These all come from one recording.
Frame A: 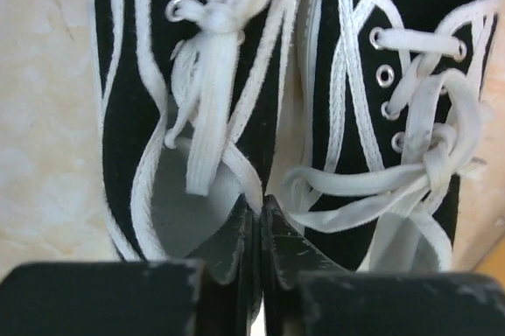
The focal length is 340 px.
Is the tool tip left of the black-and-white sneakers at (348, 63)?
Yep
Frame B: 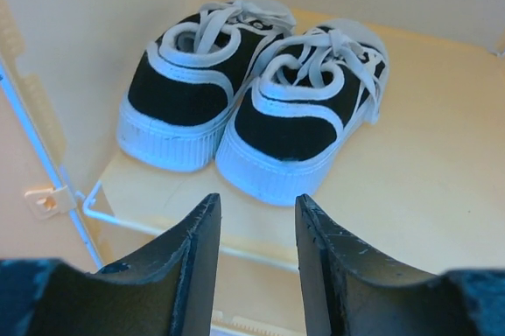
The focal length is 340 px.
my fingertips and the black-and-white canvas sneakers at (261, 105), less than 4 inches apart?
Yep
